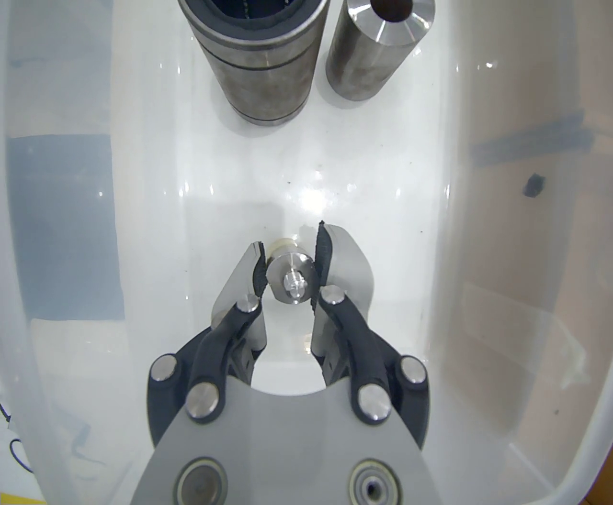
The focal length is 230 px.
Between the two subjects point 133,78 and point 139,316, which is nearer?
point 133,78

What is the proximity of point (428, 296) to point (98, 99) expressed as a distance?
0.808 ft

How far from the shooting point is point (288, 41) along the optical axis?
0.232 ft

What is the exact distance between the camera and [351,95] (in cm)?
13.1

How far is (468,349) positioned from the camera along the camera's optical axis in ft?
0.439

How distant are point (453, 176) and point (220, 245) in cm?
15.6

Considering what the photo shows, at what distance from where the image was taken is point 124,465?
0.179 m

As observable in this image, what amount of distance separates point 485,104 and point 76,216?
25.2 cm

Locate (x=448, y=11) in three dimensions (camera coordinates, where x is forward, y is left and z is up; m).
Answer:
(0.129, -0.095, 0.147)

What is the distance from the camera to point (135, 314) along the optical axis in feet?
0.492

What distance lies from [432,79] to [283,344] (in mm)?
200

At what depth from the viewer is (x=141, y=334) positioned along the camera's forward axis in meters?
0.153

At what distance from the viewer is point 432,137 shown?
0.142 m

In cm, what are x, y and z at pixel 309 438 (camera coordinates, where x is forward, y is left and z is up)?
(5.0, -0.2, -4.5)

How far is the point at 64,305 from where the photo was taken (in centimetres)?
14.7

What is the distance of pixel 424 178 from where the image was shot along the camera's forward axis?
146 millimetres

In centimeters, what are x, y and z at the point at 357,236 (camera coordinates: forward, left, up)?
(15.0, -3.8, 0.4)

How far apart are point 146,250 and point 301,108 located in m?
0.130

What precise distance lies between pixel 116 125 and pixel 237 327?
0.143 meters
